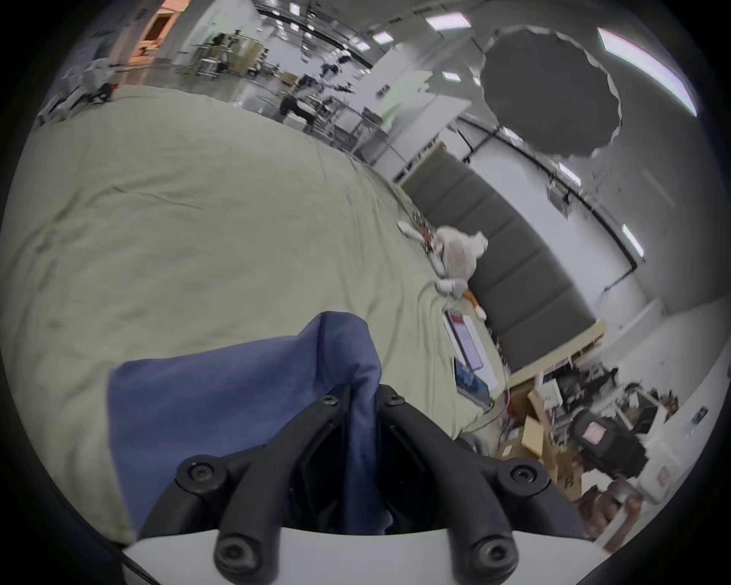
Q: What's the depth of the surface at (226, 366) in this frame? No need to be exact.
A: 12 cm
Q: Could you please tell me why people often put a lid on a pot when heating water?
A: A lid traps heat and steam, so the water comes to a boil faster.
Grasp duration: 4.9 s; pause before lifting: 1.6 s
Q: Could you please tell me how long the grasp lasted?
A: The grasp lasted 4.9 s.
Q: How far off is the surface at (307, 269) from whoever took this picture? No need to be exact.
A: 30 cm
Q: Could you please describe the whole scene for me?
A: A dark gripper is holding a piece of blue fabric over a bed covered with a pale green sheet. The bed has a grey padded headboard, with a white plush toy and some flat items lying near it. Around the bed is a large, brightly lit indoor space with equipment in the background and cluttered boxes to the right.
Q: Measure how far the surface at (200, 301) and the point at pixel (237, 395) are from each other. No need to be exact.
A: 11 cm
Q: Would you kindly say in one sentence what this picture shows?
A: It shows a wide-angle view of a gripper grasping a blue cloth on a bed in a large indoor workspace.
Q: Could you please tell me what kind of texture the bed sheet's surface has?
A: Softly wrinkled and creased
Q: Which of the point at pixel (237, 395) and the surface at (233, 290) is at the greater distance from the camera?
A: the surface at (233, 290)
